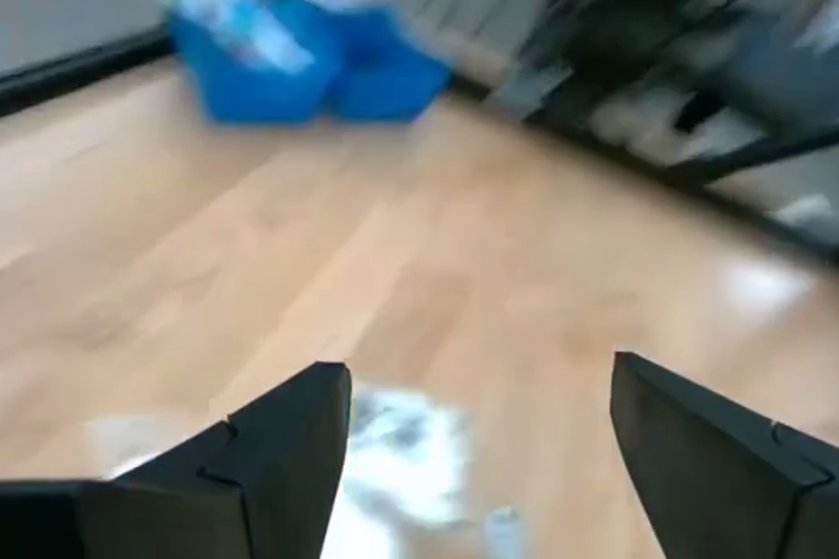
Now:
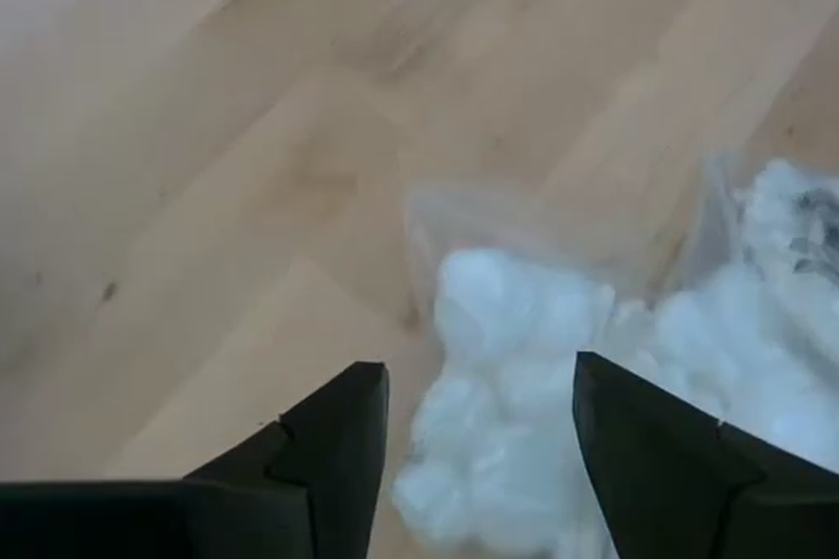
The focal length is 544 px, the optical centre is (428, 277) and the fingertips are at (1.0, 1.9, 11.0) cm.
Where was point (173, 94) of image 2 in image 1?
out of view
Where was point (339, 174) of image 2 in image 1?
[38, 420]
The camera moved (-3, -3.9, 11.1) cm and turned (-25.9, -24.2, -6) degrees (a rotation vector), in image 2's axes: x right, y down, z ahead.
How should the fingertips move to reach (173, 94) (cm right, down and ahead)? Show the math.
In image 1: out of view, so can't triangulate
Estimated depth ≈ 19.8 cm
Right of the camera = (x − centre x) × depth ÷ focal length = (173 − 428) × 19.8 ÷ 544 = -9.3 cm
Down from the camera = (y − centre y) × depth ÷ focal length = (94 − 277) × 19.8 ÷ 544 = -6.7 cm
From the fingertips = (right, down, depth) − fingertips = (-9.3, -6.7, 19.8) − (1.0, 1.9, 11.0) = (-10.3, -8.6, 8.8) cm
If I closed now, would that point be between the fingertips? no
